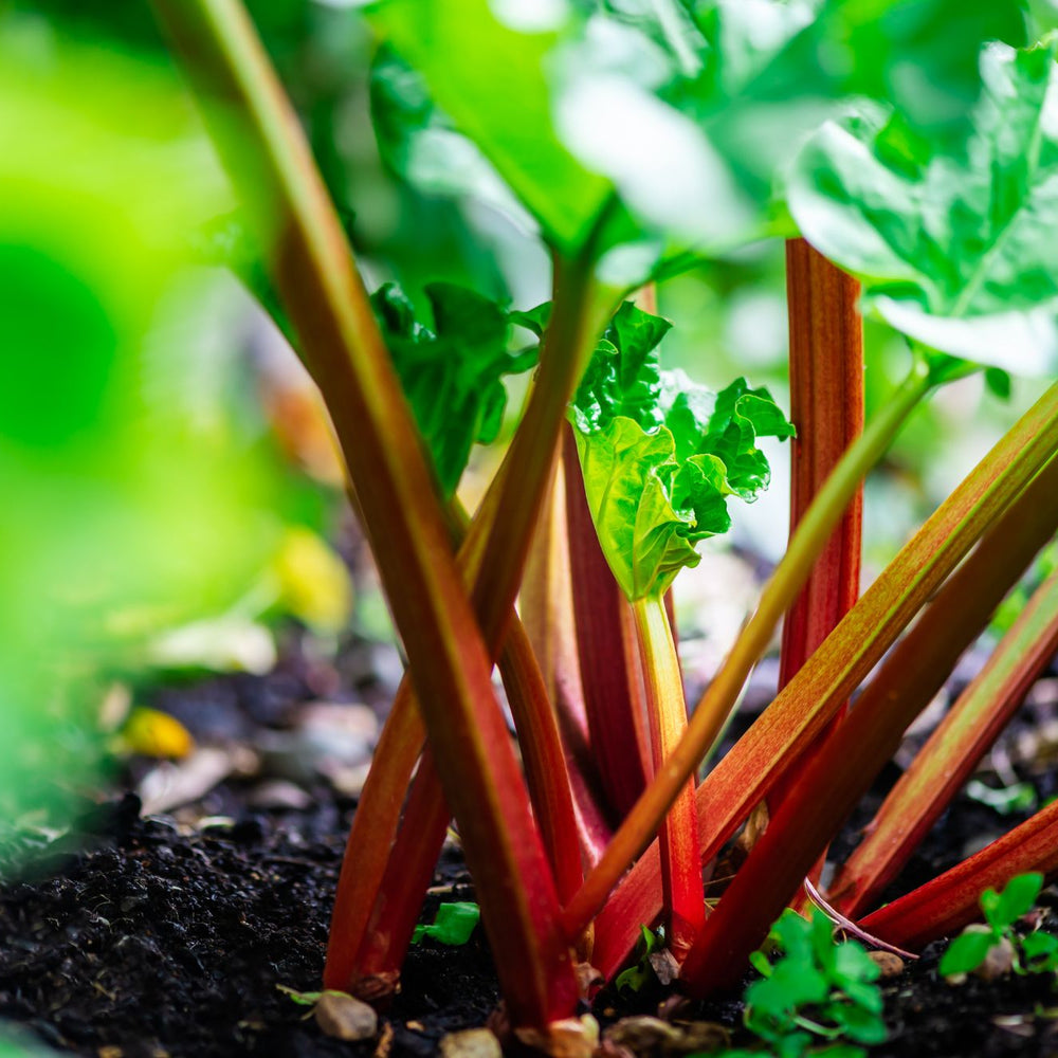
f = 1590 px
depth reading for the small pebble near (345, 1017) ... 0.49 meters.
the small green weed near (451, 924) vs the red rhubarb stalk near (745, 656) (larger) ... The red rhubarb stalk.
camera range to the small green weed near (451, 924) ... 0.57 meters.
